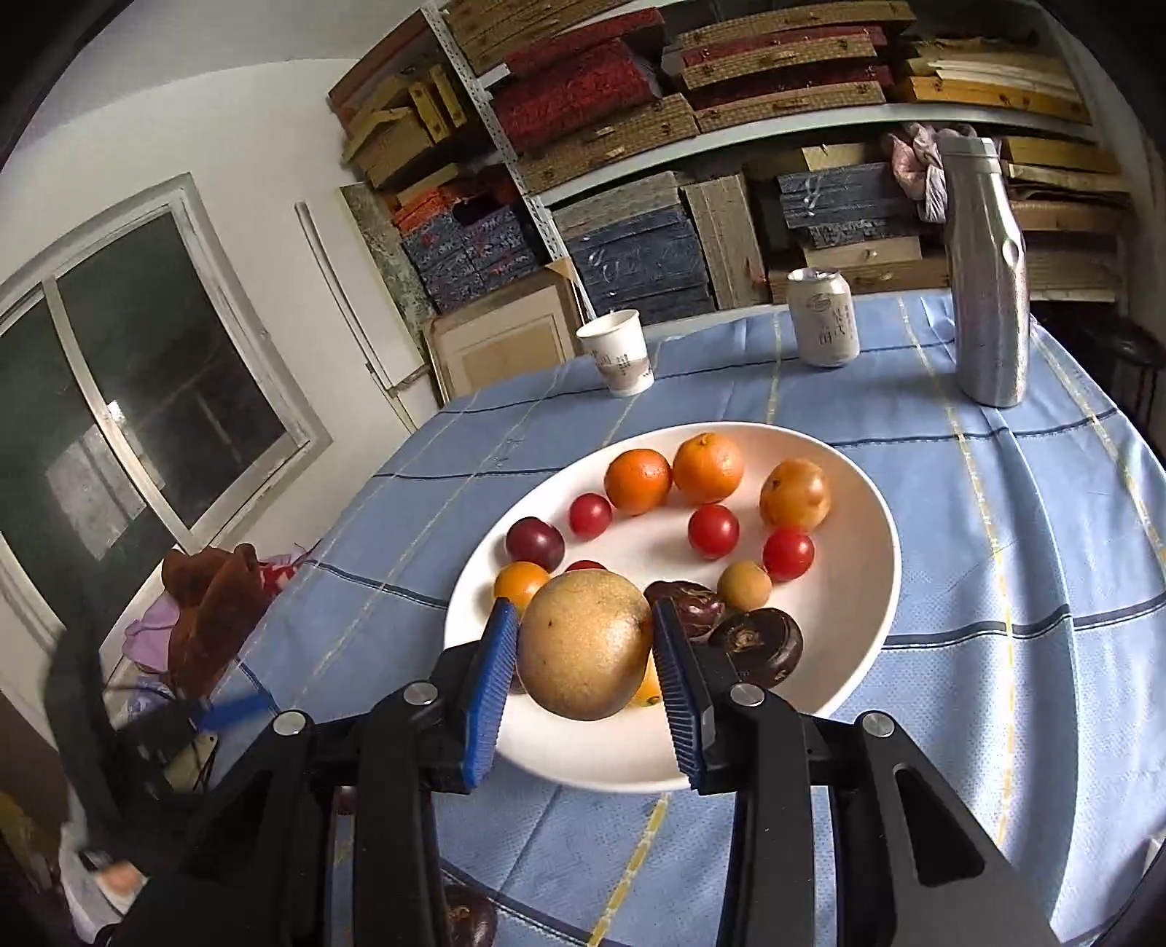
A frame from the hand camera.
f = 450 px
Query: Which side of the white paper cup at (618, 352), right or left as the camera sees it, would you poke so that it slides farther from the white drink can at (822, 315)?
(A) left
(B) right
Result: B
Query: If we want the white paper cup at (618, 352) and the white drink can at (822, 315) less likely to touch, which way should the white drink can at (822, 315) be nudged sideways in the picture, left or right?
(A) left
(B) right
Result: B
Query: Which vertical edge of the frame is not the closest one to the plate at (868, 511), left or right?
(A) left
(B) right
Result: A
